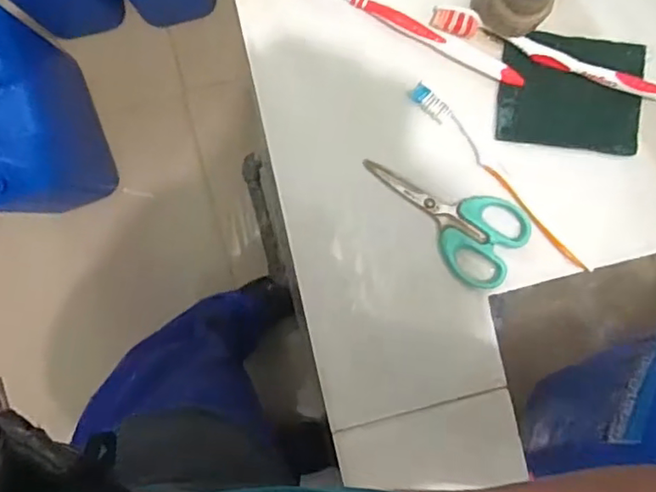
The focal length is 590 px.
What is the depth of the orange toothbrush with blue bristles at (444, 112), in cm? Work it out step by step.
Opposite edges: (413, 87), (589, 269)
Actual size ≈ 17.9 cm
Apparent size = √((589 − 413)² + (269 − 87)²) = 253 px
Distance from the camera = focal length × actual size / apparent size = 590 × 17.9 / 253 = 41.7 cm
